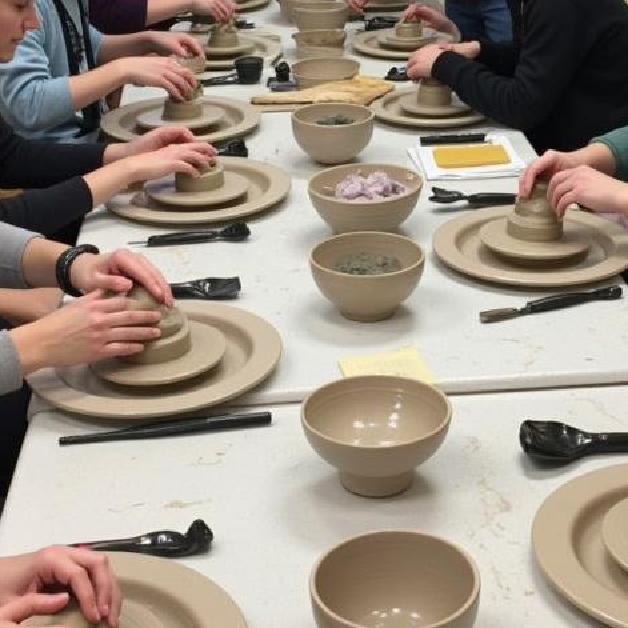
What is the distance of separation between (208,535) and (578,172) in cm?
80

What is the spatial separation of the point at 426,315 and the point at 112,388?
405 millimetres

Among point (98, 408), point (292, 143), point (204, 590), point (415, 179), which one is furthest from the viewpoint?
point (292, 143)

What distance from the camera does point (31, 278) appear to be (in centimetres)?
186

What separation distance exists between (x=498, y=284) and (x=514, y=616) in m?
0.67

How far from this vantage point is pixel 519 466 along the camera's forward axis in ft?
4.07

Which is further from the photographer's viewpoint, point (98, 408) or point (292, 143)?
point (292, 143)

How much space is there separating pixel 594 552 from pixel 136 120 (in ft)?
5.15

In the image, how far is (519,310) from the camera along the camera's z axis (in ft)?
5.07

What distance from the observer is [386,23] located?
125 inches

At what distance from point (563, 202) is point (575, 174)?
1.7 inches

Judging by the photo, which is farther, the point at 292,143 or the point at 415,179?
the point at 292,143

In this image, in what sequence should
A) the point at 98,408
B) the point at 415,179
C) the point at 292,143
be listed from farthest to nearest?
the point at 292,143 → the point at 415,179 → the point at 98,408

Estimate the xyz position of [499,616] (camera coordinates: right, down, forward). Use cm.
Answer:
(15, 25, 104)

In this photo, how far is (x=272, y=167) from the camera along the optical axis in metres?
2.06

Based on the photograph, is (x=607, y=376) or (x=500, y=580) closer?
(x=500, y=580)

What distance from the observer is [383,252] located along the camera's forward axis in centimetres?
162

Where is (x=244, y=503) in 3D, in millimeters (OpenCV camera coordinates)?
(-65, 179, 1203)

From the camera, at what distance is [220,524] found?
46.2 inches

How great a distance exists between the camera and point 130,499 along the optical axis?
122cm

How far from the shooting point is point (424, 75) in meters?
2.40

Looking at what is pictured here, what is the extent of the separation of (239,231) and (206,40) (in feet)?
4.48

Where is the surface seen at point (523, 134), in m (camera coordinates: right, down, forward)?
(0.41, -0.35, 2.36)
